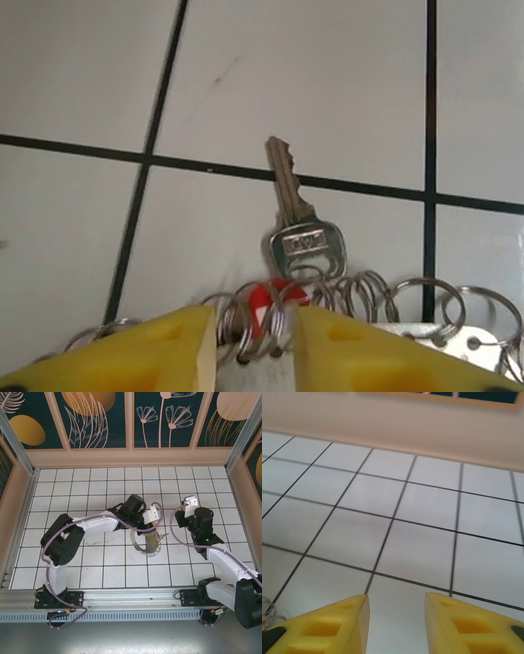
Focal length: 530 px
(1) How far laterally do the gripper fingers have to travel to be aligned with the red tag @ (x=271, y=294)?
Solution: 0.006 metres to the right
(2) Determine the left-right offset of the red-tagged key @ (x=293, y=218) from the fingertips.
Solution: 0.014 metres to the right
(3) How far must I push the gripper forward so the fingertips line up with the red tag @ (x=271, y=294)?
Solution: 0.059 metres
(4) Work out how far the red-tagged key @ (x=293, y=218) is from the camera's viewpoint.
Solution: 0.179 metres
